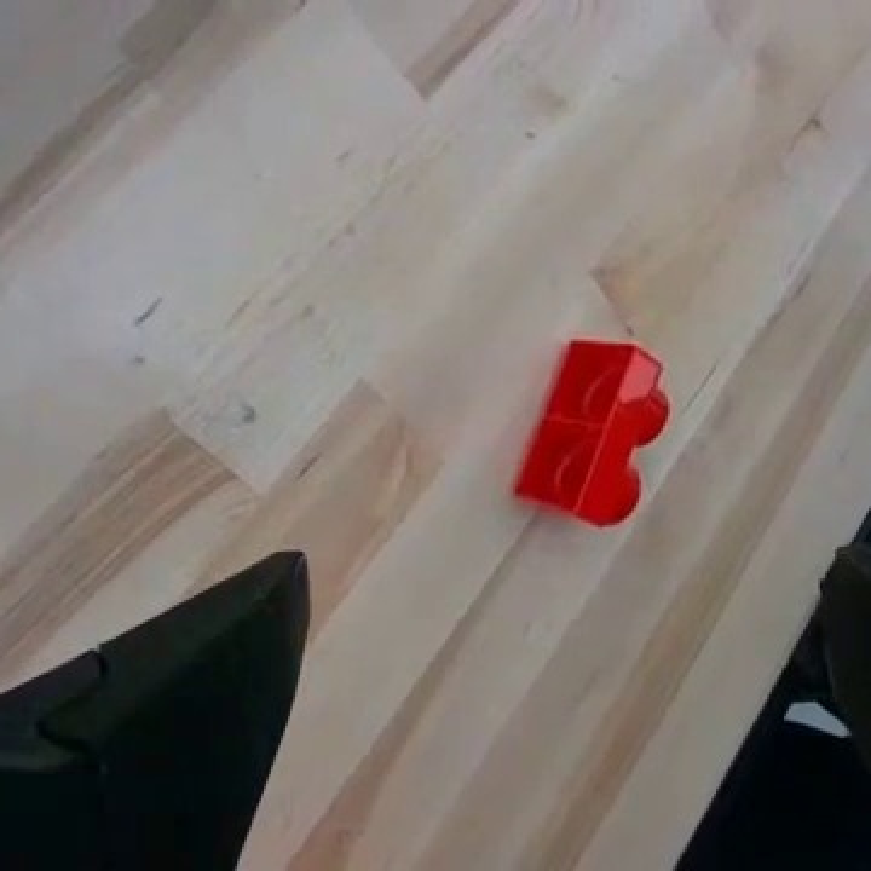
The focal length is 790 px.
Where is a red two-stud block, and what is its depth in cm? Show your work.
Location: (591, 434)
Endpoints: (568, 514), (629, 343)
Apparent size = sqrt((629 - 568)^2 + (514 - 343)^2) = 182 px
Actual size: about 6.3 cm
Depth = focal length * actual size / apparent size = 790 * 6.3 / 182 = 27.3 cm
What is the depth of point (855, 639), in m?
0.094
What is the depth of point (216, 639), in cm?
8.0
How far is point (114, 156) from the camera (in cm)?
20.3
